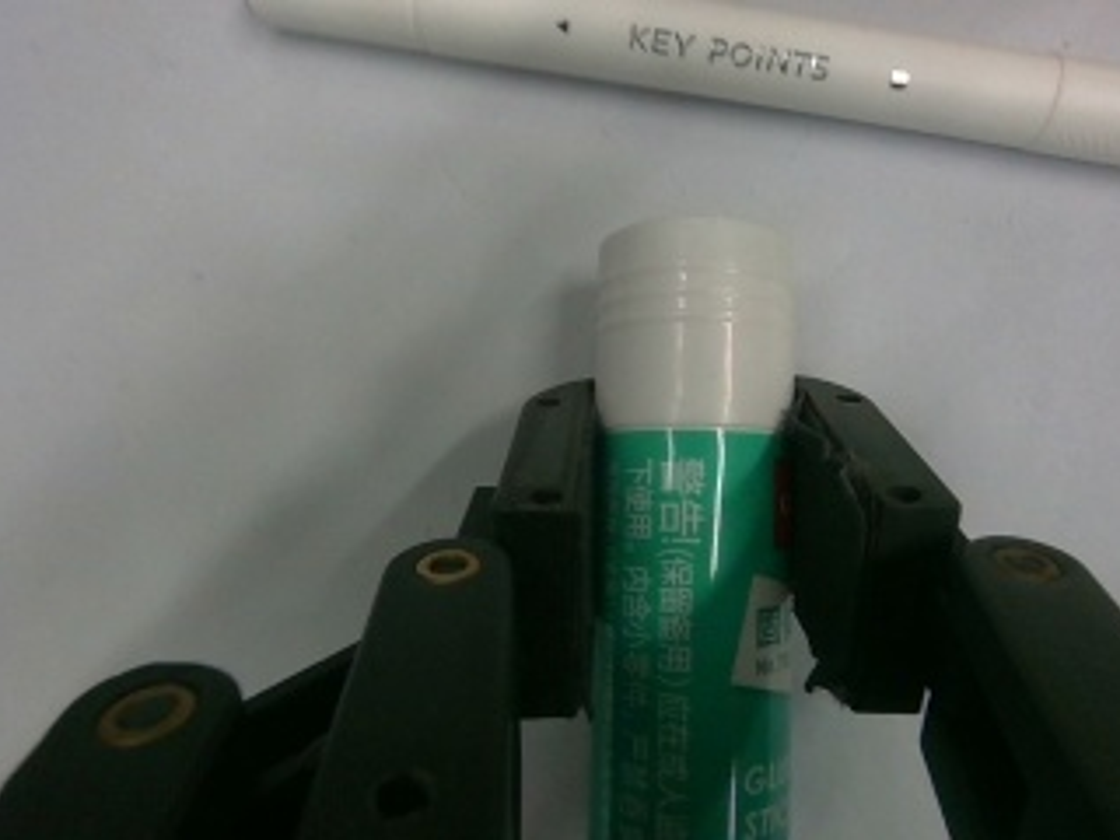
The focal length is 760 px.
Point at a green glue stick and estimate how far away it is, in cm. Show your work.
Location: (694, 376)
Edges: (605, 528), (773, 529)
Size in pixels = sqrt((773 - 605)^2 + (529 - 528)^2) = 168 px
True size ≈ 1.8 cm
Depth = focal length * true size / size in pixels = 760 * 1.8 / 168 = 8.1 cm
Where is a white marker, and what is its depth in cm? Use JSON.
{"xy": [1090, 113], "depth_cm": 10.3}
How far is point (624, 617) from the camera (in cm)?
8.1
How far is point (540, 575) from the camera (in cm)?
7.0
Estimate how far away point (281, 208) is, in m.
0.120
